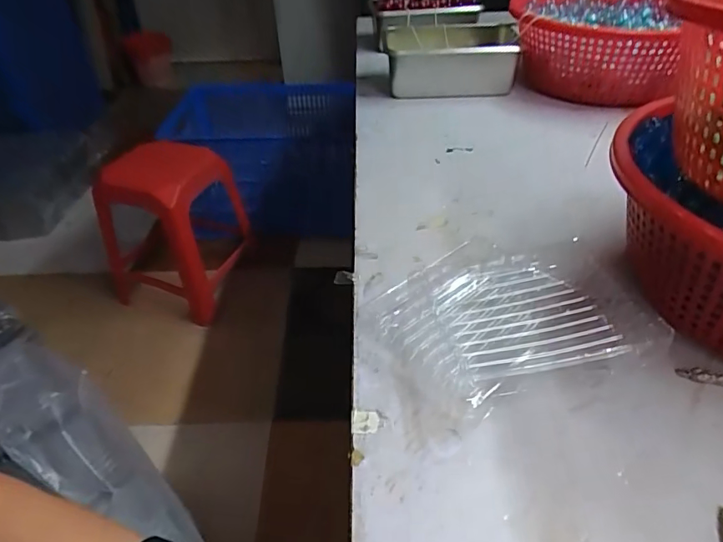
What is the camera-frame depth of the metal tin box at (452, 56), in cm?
93.2
